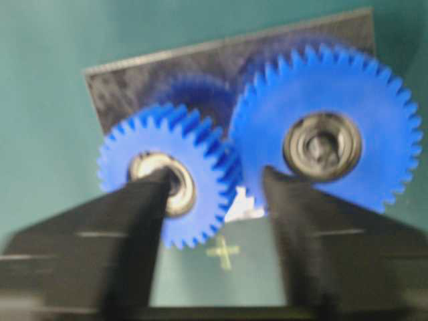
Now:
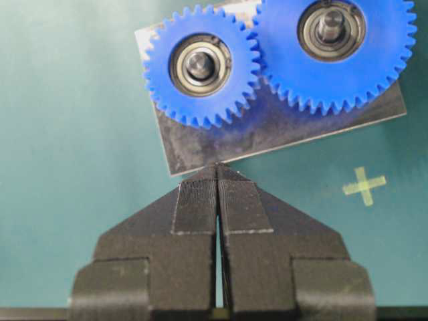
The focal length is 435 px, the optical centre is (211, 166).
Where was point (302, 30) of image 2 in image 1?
[289, 143]
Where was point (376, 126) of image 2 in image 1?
hidden
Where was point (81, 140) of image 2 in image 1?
[25, 169]
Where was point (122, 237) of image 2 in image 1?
on the gripper
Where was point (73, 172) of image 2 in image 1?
[21, 202]
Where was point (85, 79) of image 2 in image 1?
[21, 101]
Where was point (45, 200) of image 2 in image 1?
out of view
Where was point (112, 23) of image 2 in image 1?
[47, 34]
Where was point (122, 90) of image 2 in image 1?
[68, 119]
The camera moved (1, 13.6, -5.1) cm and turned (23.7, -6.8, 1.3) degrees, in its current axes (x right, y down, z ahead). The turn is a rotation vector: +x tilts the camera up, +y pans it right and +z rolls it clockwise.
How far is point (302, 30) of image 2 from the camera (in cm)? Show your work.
Same point in image 1: (289, 143)
Lens distortion: small
With the camera's turn undone = (289, 143) rotated by (-23.7, 6.8, -1.3) degrees = (353, 330)
Shift in y = 330 - 30 = 300 px
Pixels from centre = 330 - 166 = 164 px
Depth = (focal length * move down - pixels from centre * move ahead) / shift = (435 * 13.6 - 164 * (-5.1)) / 300 = (5916 - (-836.4)) / 300 = 6752.4 / 300 = 22.5 cm
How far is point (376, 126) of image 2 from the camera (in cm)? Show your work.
Same point in image 1: hidden, so can't triangulate
Estimated depth: about 27.4 cm
